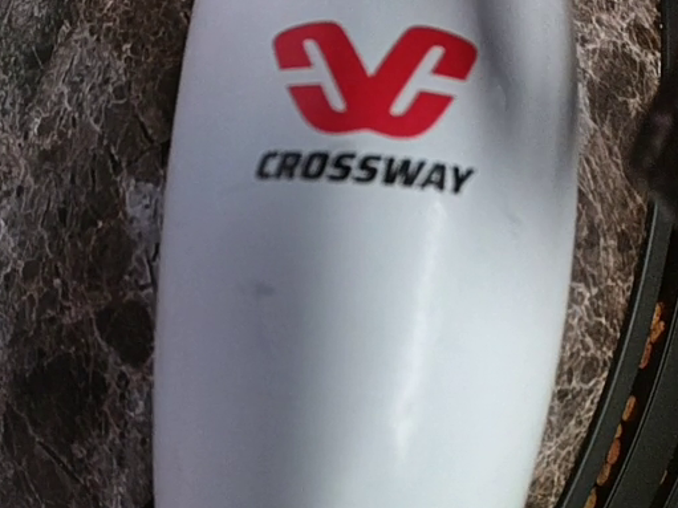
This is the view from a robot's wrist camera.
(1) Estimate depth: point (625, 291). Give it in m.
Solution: About 0.109 m
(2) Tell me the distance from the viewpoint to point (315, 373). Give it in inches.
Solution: About 1.5 in
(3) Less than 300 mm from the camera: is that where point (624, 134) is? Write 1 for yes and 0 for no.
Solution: 1
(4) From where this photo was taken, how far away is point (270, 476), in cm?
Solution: About 3.9 cm
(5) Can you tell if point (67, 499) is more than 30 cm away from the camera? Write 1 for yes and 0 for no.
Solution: 0
